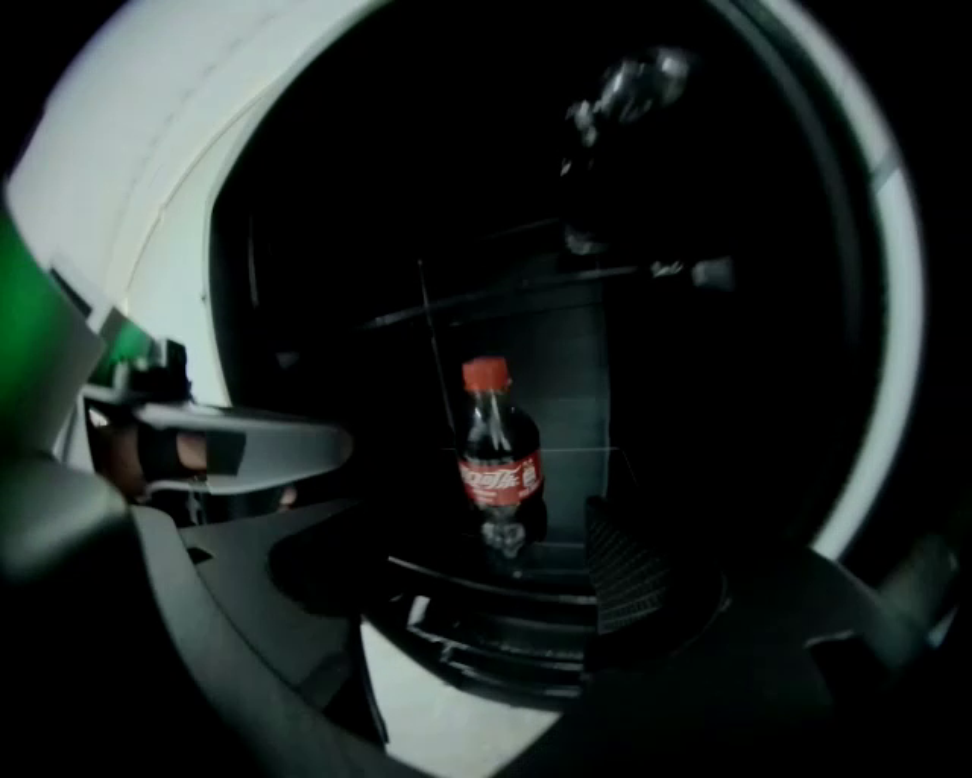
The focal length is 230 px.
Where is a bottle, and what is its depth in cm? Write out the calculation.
Location: (501, 471)
Edge pixels: (458, 462), (538, 453)
Span in the image = √((538 − 458)² + (462 − 453)²) = 81 px
Physical span ≈ 5.5 cm
Distance from the camera = focal length × physical span / span in the image = 230 × 5.5 / 81 = 15.6 cm
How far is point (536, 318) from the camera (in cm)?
31.7
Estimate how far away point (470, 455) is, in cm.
15.0
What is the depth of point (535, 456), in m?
0.154
